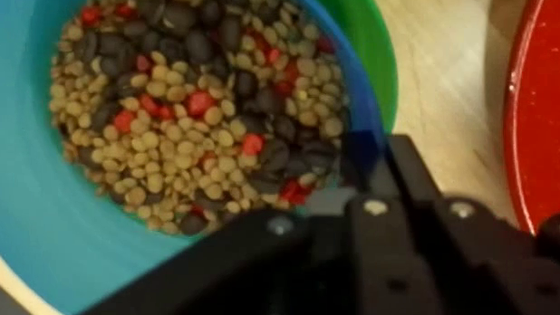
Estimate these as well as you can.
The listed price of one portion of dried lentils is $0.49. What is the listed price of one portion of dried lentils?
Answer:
The listed price of one portion of dried lentils is $0.49.
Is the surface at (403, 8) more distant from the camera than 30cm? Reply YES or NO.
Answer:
NO
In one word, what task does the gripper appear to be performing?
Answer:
Grasping
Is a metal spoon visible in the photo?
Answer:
No, a metal spoon is not visible in the photo.
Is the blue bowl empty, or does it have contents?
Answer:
The blue bowl has contents.
